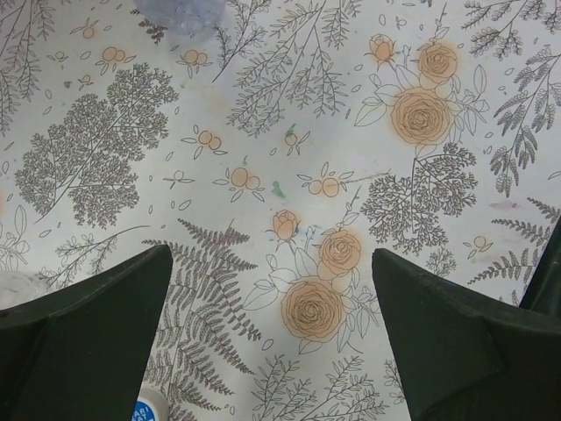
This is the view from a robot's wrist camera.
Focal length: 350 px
**Question:** Tell me if the point at x=330, y=357 is farther away than the point at x=411, y=307. Return a boolean.
**Answer:** true

**Question:** Estimate the distance from the camera to the point at x=197, y=235.
**Answer:** 9 inches

**Question:** camera to the bottle at x=180, y=13 distance pls
**Answer:** 10 inches

**Question:** In this picture, how far from the camera is the point at x=101, y=71?
**Answer:** 10 inches

